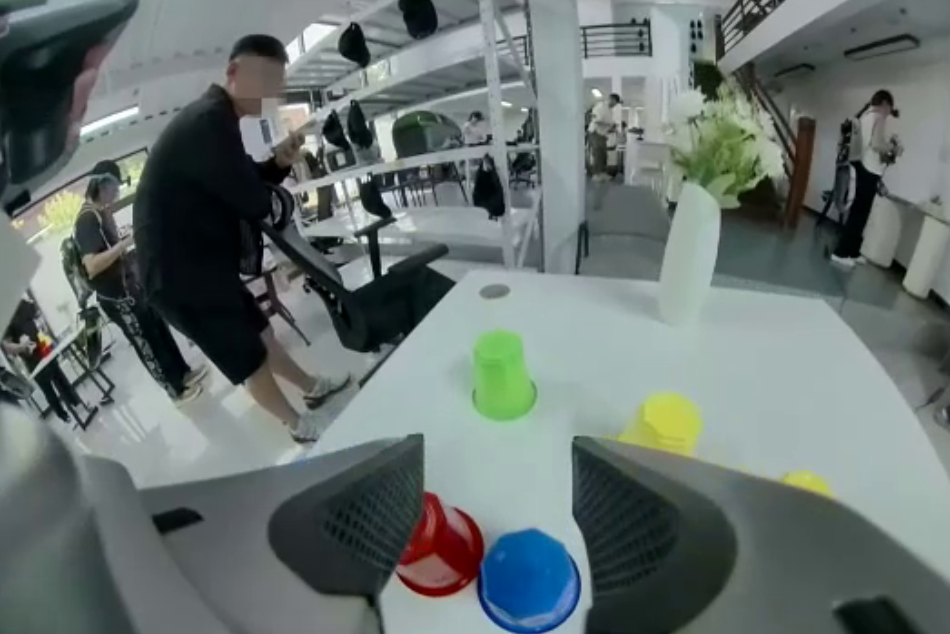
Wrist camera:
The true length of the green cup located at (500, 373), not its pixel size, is 0.097 m.
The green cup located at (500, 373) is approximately 0.059 m in width.
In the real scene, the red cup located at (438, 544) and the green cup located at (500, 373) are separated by 0.153 m, point to point.
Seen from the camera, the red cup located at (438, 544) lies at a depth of 0.130 m.
